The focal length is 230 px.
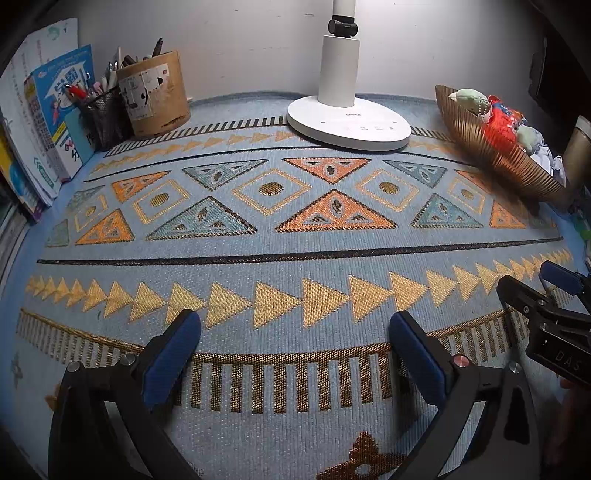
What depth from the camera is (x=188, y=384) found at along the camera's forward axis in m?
0.091

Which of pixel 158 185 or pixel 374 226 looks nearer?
pixel 374 226

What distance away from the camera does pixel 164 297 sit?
12.0 cm

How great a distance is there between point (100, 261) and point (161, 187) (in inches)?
3.51

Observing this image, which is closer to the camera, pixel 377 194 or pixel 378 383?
pixel 378 383

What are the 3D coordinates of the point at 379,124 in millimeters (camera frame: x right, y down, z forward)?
(102, -143, 226)

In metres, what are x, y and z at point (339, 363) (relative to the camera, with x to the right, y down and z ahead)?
(0.023, 0.058, 0.101)

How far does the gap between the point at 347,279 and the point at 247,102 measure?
321 mm

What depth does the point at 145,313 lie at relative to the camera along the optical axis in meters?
0.113

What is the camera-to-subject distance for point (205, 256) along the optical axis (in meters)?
0.138

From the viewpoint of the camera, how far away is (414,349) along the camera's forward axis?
80 millimetres

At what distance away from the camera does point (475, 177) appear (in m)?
0.205

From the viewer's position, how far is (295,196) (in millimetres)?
171

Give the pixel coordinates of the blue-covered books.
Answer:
[61,110]

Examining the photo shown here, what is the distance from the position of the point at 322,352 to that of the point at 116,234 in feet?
0.599

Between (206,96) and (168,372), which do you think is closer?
(168,372)

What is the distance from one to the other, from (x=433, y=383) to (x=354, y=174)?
17.1cm

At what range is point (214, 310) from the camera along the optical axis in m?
0.117
